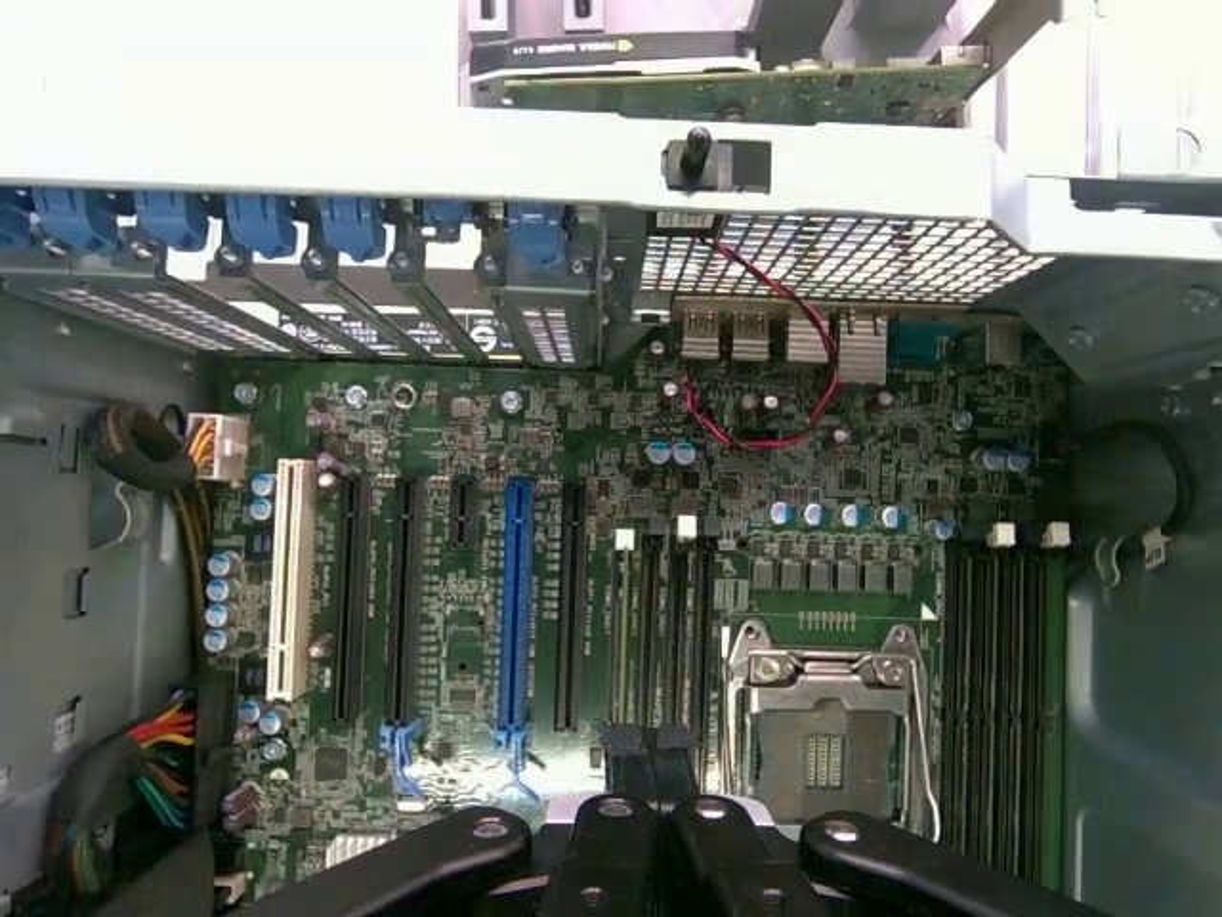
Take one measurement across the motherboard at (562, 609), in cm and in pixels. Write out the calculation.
Actual size: about 31.8 cm
Opposite edges: (210, 618), (1063, 597)
Size in pixels = sqrt((1063 - 210)^2 + (618 - 597)^2) = 853 px
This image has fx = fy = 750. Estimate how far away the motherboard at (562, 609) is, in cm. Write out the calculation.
Depth = focal length * actual size / size in pixels = 750 * 31.8 / 853 = 28.0 cm
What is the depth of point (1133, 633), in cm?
25.4
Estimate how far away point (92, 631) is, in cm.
23.0
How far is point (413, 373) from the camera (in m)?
0.285
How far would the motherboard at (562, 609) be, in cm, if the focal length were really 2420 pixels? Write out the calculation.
Depth = focal length * actual size / size in pixels = 2420 * 31.8 / 853 = 90.2 cm
